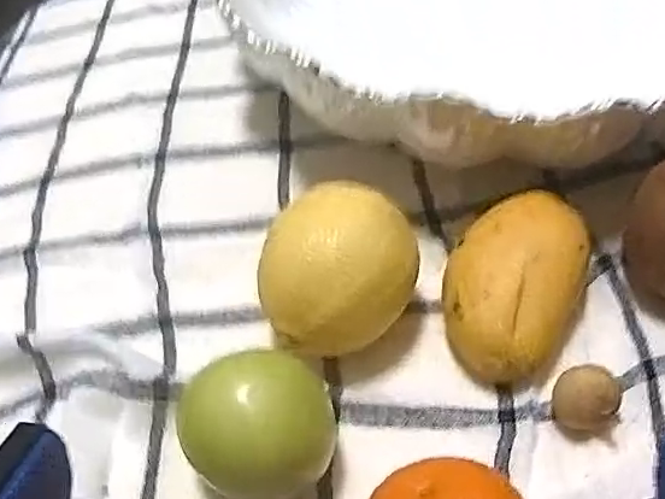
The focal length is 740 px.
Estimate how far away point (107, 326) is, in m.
0.283
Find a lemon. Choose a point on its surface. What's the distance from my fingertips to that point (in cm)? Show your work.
Where the fingertips would meet: pixel (362, 415), depth ≈ 13.1 cm
Lemon: pixel (337, 265), depth ≈ 24.2 cm
Ahead = object depth − fingertip depth = 24.2 − 13.1 = 11.1 cm
Right of the fingertips ≈ -0.8 cm
Down from the fingertips ≈ -2.1 cm
Straight-line distance = √(ahead² + right² + down²) = √(11.1² + (-0.8)² + (-2.1)²) = 11.3 cm
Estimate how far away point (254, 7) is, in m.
0.373
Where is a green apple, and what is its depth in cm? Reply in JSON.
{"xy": [256, 424], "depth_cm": 20.2}
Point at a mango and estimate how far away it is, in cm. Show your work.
Location: (518, 301)
Edge pixels: (447, 264), (579, 309)
Apparent span = √((579 − 447)² + (309 − 264)²) = 139 px
Real span ≈ 5.0 cm
Distance = focal length × real span ÷ apparent span = 740 × 5.0 ÷ 139 = 26.6 cm
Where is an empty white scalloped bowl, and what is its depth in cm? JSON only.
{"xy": [494, 6], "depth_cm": 43.6}
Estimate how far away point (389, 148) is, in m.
0.354
